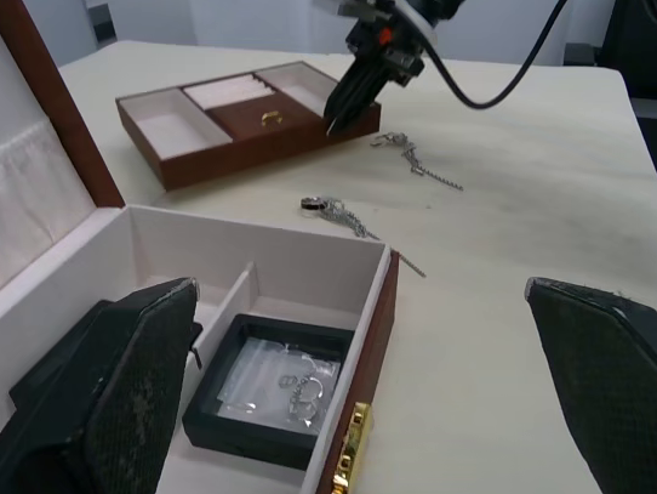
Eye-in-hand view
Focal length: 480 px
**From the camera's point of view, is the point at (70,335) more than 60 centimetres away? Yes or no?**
No

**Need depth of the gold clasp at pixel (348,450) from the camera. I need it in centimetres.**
~16.8 centimetres

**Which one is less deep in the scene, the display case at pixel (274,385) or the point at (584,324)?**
The point at (584,324)

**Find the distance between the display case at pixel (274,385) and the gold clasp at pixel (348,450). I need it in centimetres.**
~7.7 centimetres

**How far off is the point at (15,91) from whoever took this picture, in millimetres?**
~245 millimetres

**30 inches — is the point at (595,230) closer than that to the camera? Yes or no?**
Yes

